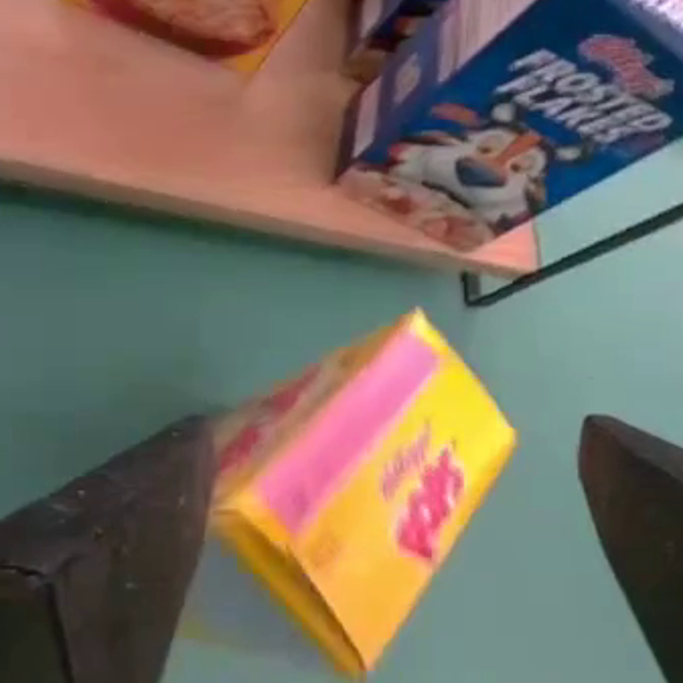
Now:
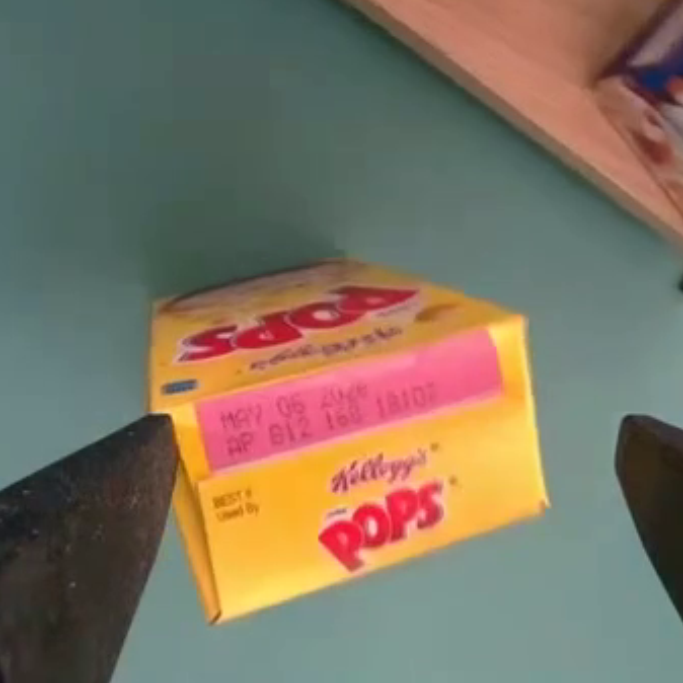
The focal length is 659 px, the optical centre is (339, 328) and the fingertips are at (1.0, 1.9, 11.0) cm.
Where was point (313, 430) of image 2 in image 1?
[346, 456]
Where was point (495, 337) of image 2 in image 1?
[411, 330]
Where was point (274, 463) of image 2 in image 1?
[335, 499]
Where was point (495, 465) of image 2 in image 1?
[470, 412]
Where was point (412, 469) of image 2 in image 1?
[425, 446]
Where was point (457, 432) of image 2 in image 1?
[434, 400]
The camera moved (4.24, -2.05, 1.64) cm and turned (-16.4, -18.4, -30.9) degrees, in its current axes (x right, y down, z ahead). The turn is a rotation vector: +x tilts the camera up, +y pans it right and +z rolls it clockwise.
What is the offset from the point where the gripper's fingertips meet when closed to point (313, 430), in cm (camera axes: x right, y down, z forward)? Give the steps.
Same point in image 1: (346, 456)
Lens distortion: small
Without the rotation = (346, 456) rotated by (16.4, 18.4, 30.9) degrees = (535, 317)
Shift in x = 535 − 313 = 222 px
Pixels from centre = 535 − 339 = 196 px
Depth = (focal length × move right − pixels from centre × move ahead) ÷ shift = (659 × 4.24 − 196 × 1.64) ÷ 222 = (2794.16 − 321.44) ÷ 222 = 2472.72 ÷ 222 = 11.1 cm
Right of the camera = (x − centre x) × depth ÷ focal length = (313 − 339) × 11.1 ÷ 659 = -0.4 cm
Down from the camera = (y − centre y) × depth ÷ focal length = (430 − 328) × 11.1 ÷ 659 = 1.7 cm
From the fingertips = (right, down, depth) − fingertips = (-0.4, 1.7, 11.1) − (1.0, 1.9, 11.0) = (-1.4, -0.2, 0.1) cm
Would the fingertips close on that exact spot? yes
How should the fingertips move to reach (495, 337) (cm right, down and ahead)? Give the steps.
Same point in image 1: (411, 330)
Lens distortion: small
Without the rotation = (411, 330) rotated by (16.4, 18.4, 30.9) degrees = (679, 240)
Shift in x = 679 − 495 = 184 px
Pixels from centre = 679 − 339 = 340 px
Depth = (focal length × move right − pixels from centre × move ahead) ÷ shift = (659 × 4.24 − 340 × 1.64) ÷ 184 = (2794.16 − 557.6) ÷ 184 = 2236.56 ÷ 184 = 12.2 cm
Right of the camera = (x − centre x) × depth ÷ focal length = (495 − 339) × 12.2 ÷ 659 = 2.9 cm
Down from the camera = (y − centre y) × depth ÷ focal length = (337 − 328) × 12.2 ÷ 659 = 0.2 cm
From the fingertips = (right, down, depth) − fingertips = (2.9, 0.2, 12.2) − (1.0, 1.9, 11.0) = (1.9, -1.7, 1.2) cm
Would the fingertips close on that exact spot? no
